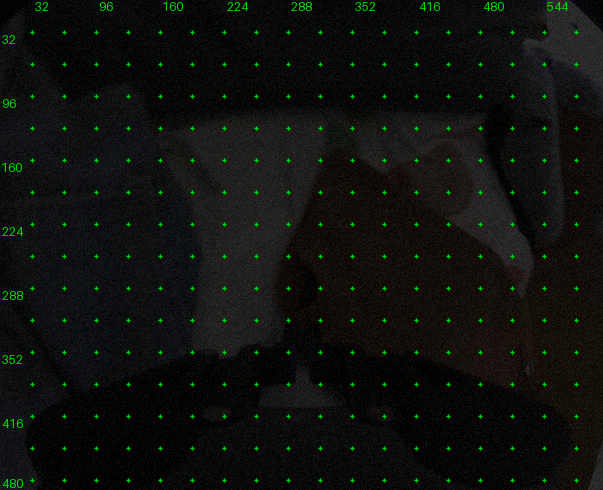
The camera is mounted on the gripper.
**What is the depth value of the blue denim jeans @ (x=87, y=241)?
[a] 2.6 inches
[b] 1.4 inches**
[a]

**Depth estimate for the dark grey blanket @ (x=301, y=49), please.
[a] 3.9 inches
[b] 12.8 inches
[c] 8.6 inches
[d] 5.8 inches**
[d]

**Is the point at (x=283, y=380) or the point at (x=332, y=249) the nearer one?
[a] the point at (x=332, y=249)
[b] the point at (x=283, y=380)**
[b]

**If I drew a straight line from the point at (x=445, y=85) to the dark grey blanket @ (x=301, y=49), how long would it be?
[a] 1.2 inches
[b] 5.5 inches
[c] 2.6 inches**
[b]

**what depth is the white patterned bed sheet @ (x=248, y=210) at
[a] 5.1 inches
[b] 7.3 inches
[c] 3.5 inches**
[b]

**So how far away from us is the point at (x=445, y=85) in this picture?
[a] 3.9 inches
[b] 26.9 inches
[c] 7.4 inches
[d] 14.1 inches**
[c]

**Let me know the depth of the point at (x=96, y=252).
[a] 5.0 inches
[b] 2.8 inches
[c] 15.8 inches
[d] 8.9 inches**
[b]

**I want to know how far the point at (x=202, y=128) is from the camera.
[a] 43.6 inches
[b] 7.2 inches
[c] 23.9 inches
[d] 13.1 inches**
[b]

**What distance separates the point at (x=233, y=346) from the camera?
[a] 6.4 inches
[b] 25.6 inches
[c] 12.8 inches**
[a]

